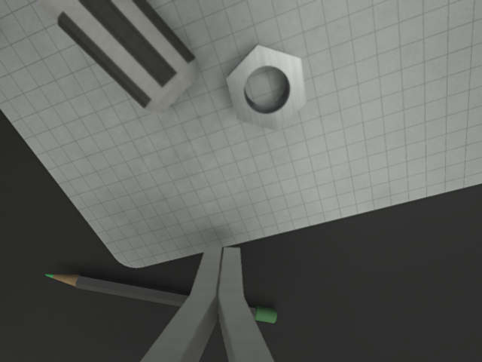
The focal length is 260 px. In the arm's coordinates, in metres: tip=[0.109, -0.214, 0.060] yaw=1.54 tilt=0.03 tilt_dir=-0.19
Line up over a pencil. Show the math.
Pencil: pixel (146, 292)
Going straight down, the gripper lands at: (226, 228)
Gap right in the picture ~ -0.050 m
Gap up in the picture ~ -0.046 m
Picture right, in the arm's axes = (cos(yaw), sin(yaw)) = (cos(1.54), sin(1.54)) = (0.031, 1.000)
Picture up, in the arm's axes = (-sin(yaw), cos(yaw)) = (-1.000, 0.031)
Move = gap right * picture right + gap up * picture up = -0.050 * (0.031, 1.000) + (-0.046) * (-1.000, 0.031) = (0.044, -0.051) m
Target = tip + move = (0.109, -0.214) + (0.044, -0.051) = (0.153, -0.265) m
Distance to move = sqrt(0.044**2 + (-0.051)**2) = 0.067 m
Lined up to begin with (within 0.02 m)? 0.067 >= 0.02, so no
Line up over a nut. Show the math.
Nut: pixel (283, 104)
Going straight down, the gripper lands at: (226, 228)
Gap right in the picture ~ 0.023 m
Gap up in the picture ~ 0.068 m
Picture right, in the arm's axes = (cos(yaw), sin(yaw)) = (cos(1.54), sin(1.54)) = (0.031, 1.000)
Picture up, in the arm's axes = (-sin(yaw), cos(yaw)) = (-1.000, 0.031)
Move = gap right * picture right + gap up * picture up = 0.023 * (0.031, 1.000) + 0.068 * (-1.000, 0.031) = (-0.067, 0.025) m
Target = tip + move = (0.109, -0.214) + (-0.067, 0.025) = (0.042, -0.189) m
Distance to move = sqrt((-0.067)**2 + 0.025**2) = 0.072 m
Lined up to begin with (within 0.02 m)? 0.072 >= 0.02, so no
